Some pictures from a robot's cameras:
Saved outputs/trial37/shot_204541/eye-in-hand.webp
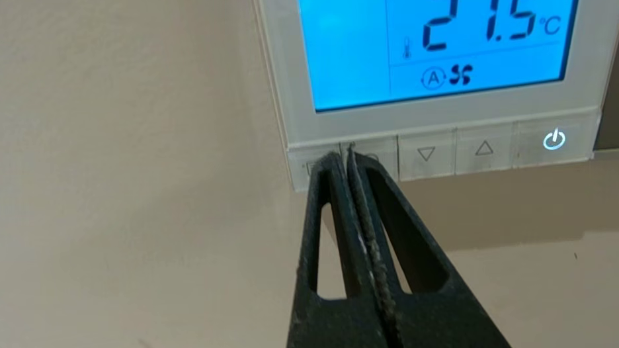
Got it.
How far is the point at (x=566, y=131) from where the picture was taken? Estimated at 111 mm.
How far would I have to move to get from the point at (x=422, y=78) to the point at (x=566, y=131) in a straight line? Straight line: 40 mm.
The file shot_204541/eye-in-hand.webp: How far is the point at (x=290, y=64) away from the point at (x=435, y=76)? 36 mm
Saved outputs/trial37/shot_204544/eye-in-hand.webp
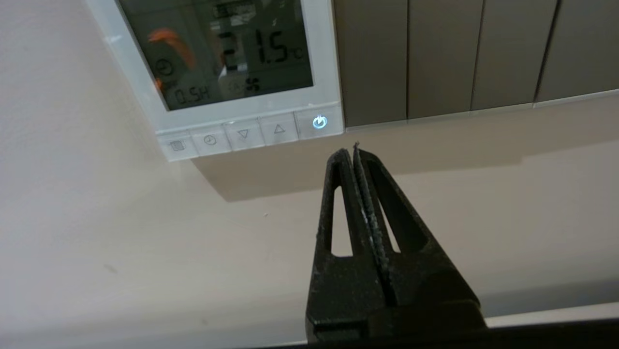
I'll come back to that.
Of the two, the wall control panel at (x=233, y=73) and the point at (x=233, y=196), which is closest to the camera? The closer one is the wall control panel at (x=233, y=73).
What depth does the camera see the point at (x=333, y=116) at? 128 mm from the camera.
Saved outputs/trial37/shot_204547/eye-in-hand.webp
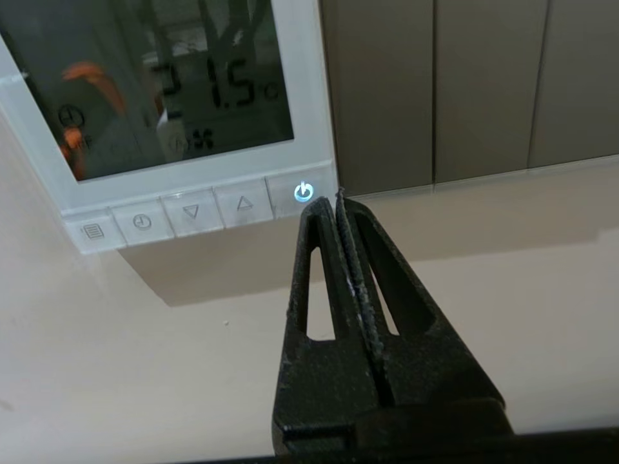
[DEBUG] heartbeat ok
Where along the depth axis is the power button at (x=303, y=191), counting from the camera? It's about 117 mm away.
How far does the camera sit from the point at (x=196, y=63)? Its depth is about 95 mm.
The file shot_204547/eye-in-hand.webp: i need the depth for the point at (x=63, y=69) Close to 91 mm.
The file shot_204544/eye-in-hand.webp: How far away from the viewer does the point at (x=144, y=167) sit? About 158 mm.
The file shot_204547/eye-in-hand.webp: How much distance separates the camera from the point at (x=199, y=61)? Close to 95 mm.
